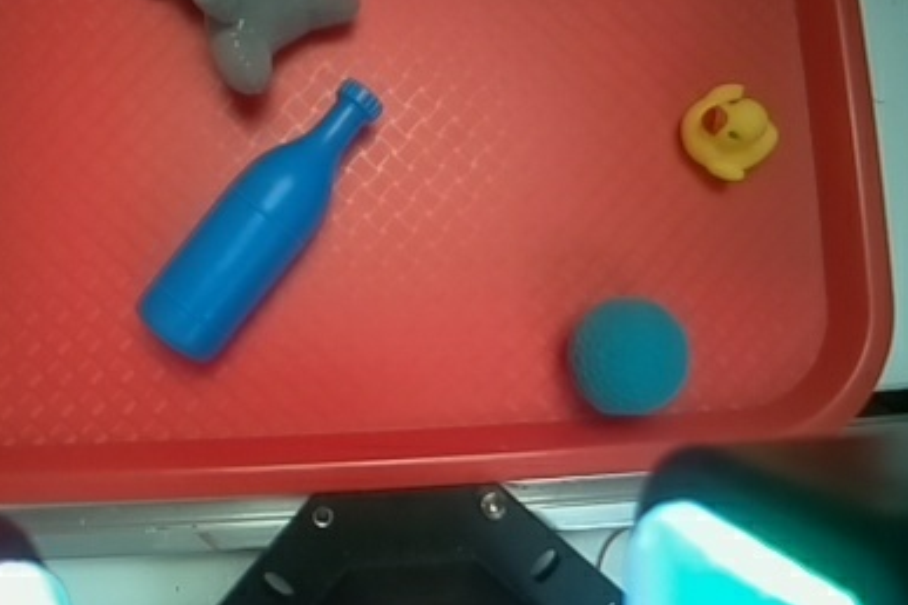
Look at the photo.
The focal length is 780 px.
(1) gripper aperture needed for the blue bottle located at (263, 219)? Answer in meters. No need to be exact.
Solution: 0.03 m
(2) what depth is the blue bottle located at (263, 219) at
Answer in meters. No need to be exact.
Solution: 0.26 m
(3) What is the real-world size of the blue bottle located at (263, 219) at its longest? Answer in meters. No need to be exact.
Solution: 0.11 m
